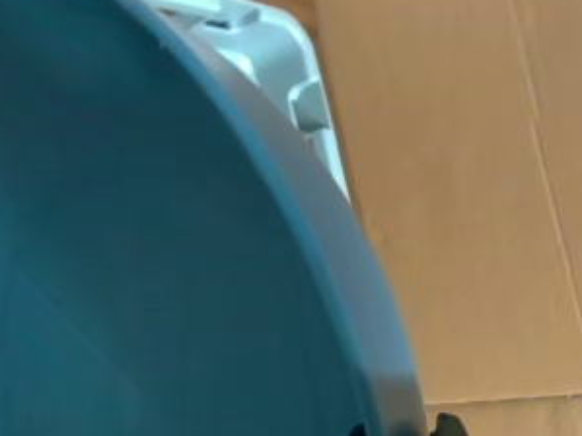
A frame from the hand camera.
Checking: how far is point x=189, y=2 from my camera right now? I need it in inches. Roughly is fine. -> 13 in
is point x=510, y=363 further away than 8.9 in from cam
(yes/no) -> yes
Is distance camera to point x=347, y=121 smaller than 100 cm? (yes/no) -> yes
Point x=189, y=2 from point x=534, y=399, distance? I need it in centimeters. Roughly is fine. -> 37 cm
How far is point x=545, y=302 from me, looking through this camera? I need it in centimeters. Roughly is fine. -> 45 cm
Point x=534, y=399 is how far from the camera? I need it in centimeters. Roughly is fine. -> 47 cm
